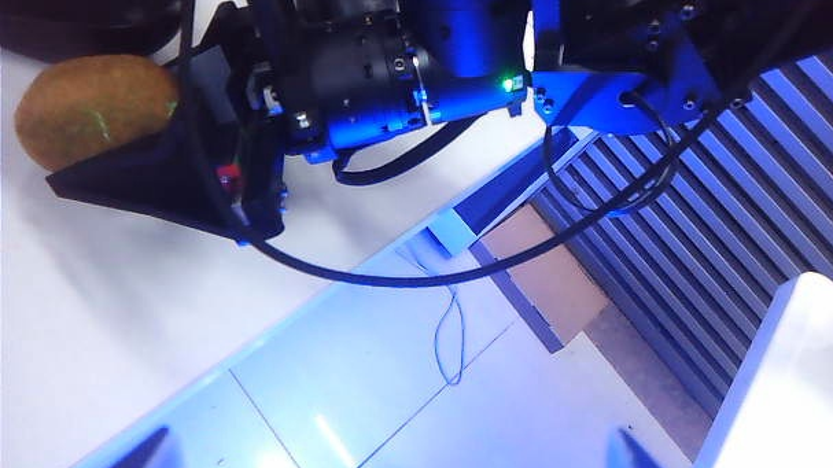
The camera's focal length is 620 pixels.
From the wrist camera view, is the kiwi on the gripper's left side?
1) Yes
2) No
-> 1) Yes
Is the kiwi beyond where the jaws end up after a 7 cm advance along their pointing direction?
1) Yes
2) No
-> 1) Yes
